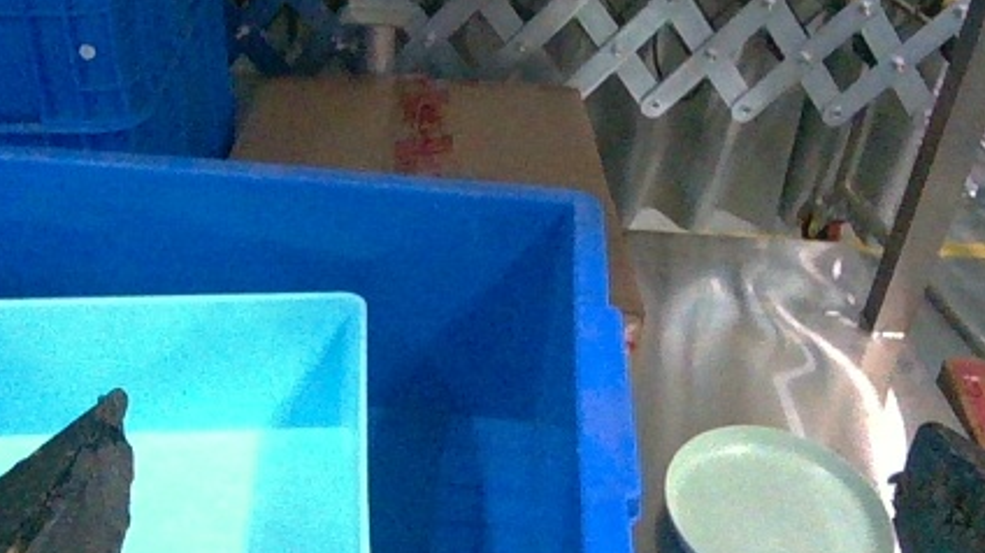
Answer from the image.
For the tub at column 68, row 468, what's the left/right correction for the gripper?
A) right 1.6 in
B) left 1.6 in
B)
